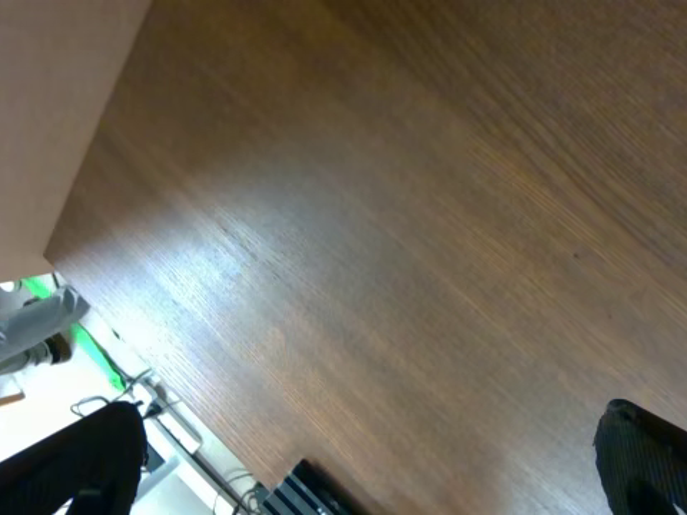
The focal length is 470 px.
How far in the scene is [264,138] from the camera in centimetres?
38.9

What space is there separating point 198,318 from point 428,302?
23.0 cm

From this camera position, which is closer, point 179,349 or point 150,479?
point 179,349

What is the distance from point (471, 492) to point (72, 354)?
188.0cm

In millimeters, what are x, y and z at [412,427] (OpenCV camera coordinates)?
(58, 141, 381)

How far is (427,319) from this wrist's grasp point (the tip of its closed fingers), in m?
0.271

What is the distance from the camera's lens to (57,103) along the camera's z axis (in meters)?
0.419

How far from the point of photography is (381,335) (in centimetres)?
37.8

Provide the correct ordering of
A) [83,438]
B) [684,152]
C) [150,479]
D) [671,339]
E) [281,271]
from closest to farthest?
[83,438]
[684,152]
[671,339]
[281,271]
[150,479]

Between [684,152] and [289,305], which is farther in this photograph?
[289,305]

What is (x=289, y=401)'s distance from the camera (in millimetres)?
430

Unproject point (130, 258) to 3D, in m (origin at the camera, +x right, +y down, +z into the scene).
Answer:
(-0.212, 0.001, 0.480)

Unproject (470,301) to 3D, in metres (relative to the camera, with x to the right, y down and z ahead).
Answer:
(0.095, 0.033, 0.341)

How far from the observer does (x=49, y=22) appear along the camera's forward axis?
1.205ft

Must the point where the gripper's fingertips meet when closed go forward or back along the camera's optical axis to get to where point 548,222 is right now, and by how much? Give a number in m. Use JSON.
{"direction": "forward", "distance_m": 0.214}

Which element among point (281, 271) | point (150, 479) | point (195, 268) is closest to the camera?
point (281, 271)

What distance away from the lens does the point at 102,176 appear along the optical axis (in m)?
0.475

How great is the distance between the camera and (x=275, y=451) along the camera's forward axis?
44.9cm

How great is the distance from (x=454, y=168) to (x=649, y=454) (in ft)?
0.899

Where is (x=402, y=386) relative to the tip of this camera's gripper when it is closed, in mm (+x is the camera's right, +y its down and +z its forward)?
(43, 72, 283)

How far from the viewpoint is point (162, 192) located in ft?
1.463

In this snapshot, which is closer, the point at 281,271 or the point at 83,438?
the point at 83,438

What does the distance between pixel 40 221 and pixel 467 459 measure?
47.5 cm

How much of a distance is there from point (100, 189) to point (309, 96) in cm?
25.0

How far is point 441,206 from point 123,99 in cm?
31.5

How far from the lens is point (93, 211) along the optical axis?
0.489 metres

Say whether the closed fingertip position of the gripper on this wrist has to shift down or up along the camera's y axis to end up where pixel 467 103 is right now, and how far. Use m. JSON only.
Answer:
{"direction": "up", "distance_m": 0.141}
